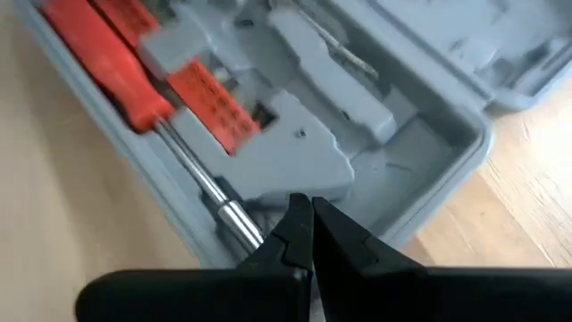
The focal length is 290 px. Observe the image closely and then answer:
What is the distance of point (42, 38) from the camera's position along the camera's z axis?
12.6 cm

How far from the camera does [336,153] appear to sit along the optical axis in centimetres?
11.5

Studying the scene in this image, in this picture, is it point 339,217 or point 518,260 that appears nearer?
point 339,217

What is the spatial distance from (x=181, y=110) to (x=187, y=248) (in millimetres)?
59

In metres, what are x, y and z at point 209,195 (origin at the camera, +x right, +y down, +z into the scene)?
(-0.029, 0.013, 0.111)

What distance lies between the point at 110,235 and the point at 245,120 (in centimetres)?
7.8

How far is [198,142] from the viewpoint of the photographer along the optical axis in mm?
117

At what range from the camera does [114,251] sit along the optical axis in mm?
124

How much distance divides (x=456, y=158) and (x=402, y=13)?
7.6 cm

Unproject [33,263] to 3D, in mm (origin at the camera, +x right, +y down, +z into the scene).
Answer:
(-108, 43, 122)

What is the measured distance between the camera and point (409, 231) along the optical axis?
0.364 ft

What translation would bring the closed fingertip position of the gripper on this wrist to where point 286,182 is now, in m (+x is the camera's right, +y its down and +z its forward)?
(-0.011, -0.010, 0.003)

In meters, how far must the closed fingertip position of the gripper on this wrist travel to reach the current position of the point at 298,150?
0.025

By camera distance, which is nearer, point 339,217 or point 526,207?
point 339,217

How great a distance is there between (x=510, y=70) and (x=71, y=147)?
22.1cm

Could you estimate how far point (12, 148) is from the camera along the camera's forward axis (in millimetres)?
139

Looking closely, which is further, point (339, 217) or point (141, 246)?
point (141, 246)

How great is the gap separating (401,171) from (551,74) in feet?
0.327

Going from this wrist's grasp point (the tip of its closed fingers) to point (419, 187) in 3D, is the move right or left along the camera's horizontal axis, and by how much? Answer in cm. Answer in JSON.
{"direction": "right", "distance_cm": 4.5}

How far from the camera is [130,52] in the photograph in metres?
0.130

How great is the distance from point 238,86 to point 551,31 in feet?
0.546

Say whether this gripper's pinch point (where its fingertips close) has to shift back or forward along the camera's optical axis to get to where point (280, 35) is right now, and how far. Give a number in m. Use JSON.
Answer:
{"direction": "forward", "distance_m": 0.027}

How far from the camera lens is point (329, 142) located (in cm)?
11.7

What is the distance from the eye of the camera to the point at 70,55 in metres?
0.123

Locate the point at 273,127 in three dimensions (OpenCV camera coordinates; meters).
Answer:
(-0.006, -0.014, 0.121)

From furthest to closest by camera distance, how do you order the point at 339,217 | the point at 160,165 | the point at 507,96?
the point at 507,96 → the point at 160,165 → the point at 339,217

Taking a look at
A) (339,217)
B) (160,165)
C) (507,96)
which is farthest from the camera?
(507,96)
